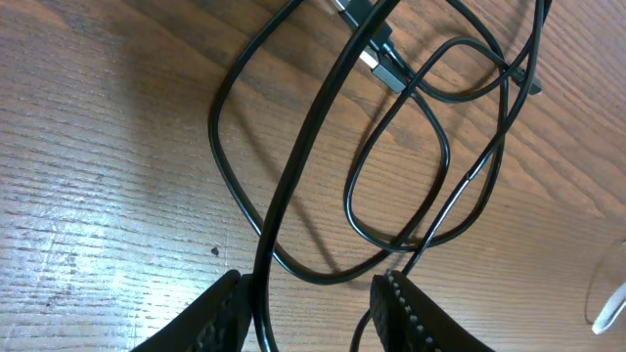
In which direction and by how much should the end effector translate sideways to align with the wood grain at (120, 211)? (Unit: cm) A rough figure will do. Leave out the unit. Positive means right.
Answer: -8
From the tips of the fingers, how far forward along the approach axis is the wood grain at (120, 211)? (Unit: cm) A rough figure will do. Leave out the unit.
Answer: 5
